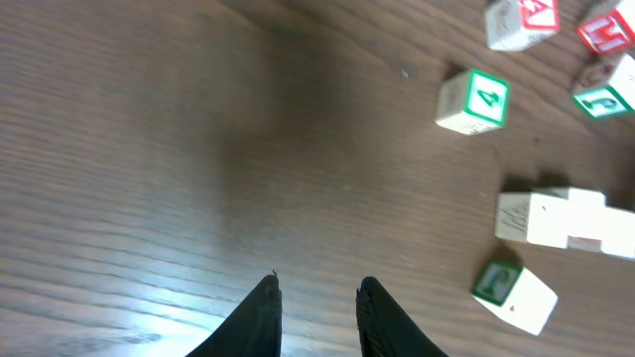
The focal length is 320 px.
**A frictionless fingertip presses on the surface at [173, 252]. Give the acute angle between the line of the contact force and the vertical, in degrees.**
0

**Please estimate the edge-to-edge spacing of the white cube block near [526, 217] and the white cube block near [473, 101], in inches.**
1.8

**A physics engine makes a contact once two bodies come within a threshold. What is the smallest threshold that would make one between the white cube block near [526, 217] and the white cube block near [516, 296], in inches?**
0.6

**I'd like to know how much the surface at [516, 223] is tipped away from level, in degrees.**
88

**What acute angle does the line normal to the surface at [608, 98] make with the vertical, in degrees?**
88

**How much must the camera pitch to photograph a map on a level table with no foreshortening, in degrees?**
14

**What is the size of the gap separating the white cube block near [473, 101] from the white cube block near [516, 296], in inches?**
3.4

